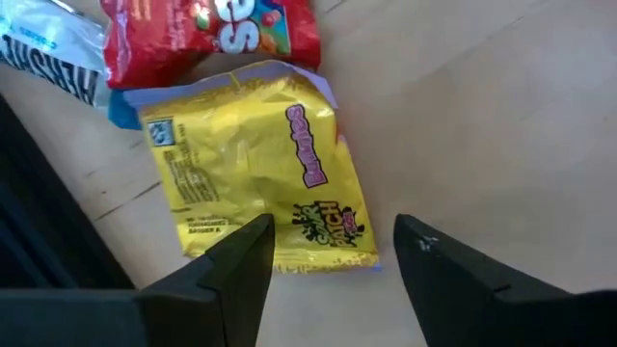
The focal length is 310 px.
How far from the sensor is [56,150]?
132 millimetres

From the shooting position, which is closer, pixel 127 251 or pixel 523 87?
pixel 523 87

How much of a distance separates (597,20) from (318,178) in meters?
0.084

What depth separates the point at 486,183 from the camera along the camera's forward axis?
0.097 m

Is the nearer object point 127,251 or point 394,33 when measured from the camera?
point 394,33

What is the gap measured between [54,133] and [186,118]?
0.254ft

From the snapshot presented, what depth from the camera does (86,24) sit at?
103 millimetres

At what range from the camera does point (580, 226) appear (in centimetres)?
9.4

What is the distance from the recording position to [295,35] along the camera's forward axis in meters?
0.087

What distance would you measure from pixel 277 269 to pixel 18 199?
0.113 m

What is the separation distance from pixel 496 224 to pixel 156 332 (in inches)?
3.94

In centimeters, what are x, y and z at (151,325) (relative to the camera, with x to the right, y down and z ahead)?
(-1.8, 1.7, 3.5)

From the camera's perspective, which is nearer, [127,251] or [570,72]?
[570,72]

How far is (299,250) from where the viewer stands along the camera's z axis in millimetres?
108

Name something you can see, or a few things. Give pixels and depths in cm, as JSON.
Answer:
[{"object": "yellow Sour Patch packet", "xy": [256, 169], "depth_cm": 9.5}]

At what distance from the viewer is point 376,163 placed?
0.103m

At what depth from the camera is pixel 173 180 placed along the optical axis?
107mm

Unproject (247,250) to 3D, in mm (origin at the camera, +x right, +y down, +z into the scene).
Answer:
(-15, 18, 75)
